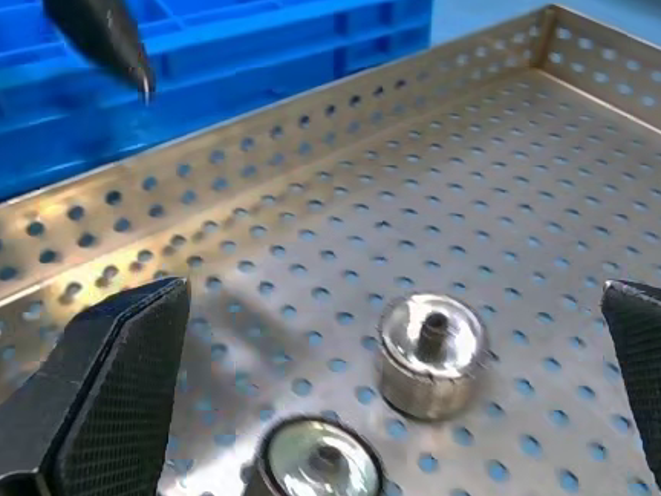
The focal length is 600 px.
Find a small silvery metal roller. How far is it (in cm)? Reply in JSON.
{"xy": [433, 339], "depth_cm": 18.4}
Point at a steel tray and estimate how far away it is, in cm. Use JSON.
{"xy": [539, 158], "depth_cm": 29.4}
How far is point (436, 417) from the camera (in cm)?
19.2
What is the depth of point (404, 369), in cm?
18.0
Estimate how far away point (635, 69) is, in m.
0.314
